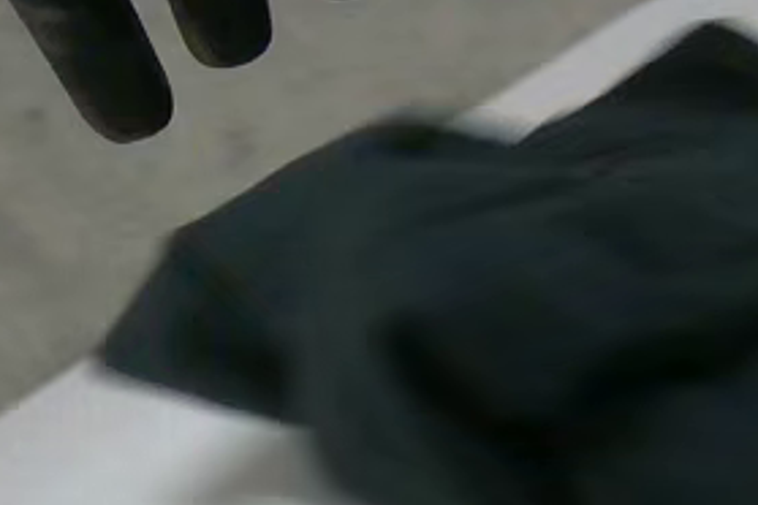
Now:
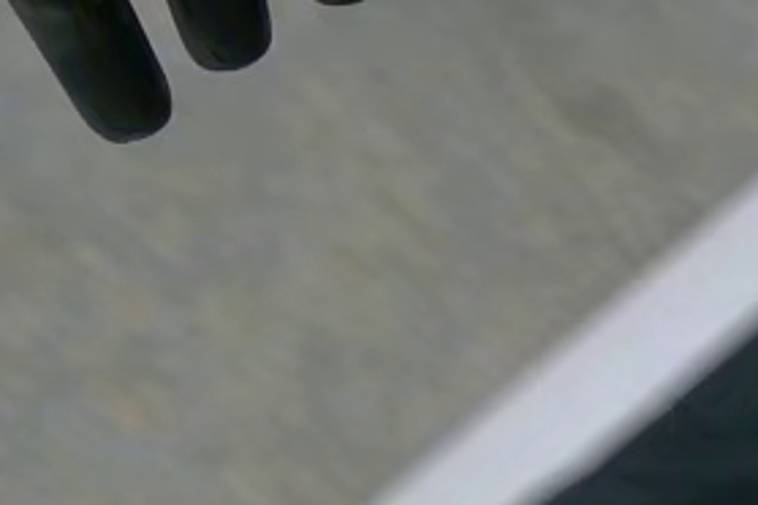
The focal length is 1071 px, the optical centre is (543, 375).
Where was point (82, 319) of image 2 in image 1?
out of view
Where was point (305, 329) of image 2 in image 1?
out of view
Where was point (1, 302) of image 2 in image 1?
out of view
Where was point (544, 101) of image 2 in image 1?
out of view
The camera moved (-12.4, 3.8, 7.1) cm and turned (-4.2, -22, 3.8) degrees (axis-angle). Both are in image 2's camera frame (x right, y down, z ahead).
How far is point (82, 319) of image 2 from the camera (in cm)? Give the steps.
Same point in image 1: out of view, so can't triangulate
Depth ~ 61.9 cm
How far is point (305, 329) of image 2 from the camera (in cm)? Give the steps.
Same point in image 1: out of view, so can't triangulate
Depth ~ 65.9 cm
